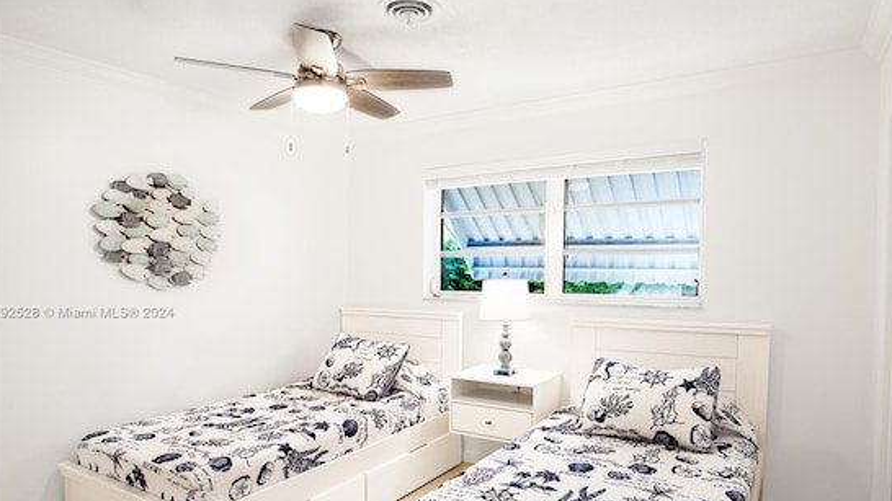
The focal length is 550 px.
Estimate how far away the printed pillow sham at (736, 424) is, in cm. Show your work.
Endpoints: (715, 418), (758, 439)
Physical span ≈ 24.3 cm
Span in the image = √((758 − 715)² + (439 − 418)²) = 48 px
Distance = focal length × physical span / span in the image = 550 × 24.3 / 48 = 278.4 cm
